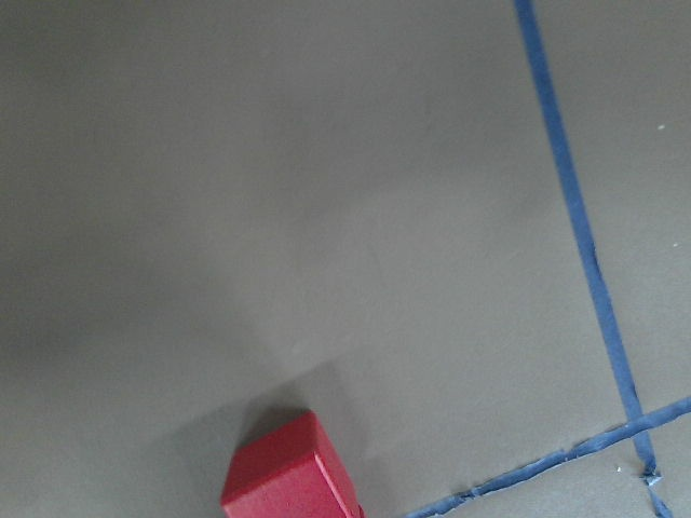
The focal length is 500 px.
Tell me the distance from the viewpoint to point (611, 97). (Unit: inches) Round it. 11 in.
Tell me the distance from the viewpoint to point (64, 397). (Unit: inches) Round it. 10 in.
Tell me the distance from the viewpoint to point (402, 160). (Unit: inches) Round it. 11 in.
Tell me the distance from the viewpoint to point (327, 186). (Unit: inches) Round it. 10 in.
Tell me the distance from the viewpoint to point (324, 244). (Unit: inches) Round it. 10 in.
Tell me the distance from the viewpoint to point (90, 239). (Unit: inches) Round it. 10 in.
